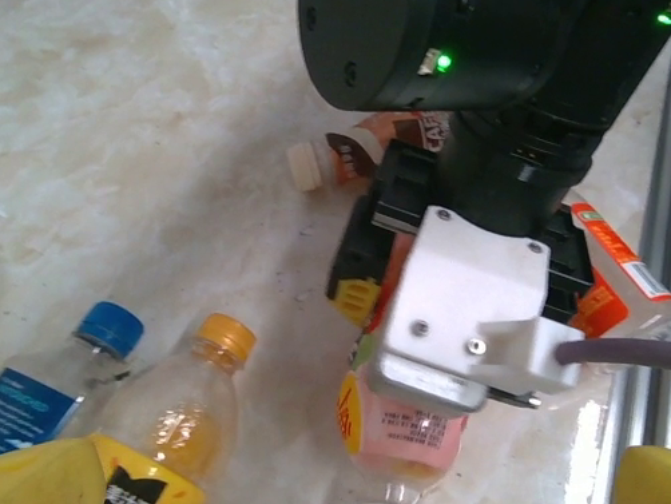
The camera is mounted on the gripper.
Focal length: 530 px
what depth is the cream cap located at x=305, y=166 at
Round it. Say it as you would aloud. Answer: Fourteen inches
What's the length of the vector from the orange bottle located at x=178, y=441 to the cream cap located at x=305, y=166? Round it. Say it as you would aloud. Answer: Eight inches
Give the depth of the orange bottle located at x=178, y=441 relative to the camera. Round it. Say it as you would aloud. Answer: Nine inches
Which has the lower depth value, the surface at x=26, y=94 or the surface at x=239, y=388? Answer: The surface at x=239, y=388
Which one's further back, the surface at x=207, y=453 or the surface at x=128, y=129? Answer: The surface at x=128, y=129
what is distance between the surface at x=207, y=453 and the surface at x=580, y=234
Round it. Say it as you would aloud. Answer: Eight inches
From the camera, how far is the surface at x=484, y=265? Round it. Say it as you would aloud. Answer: Eight inches
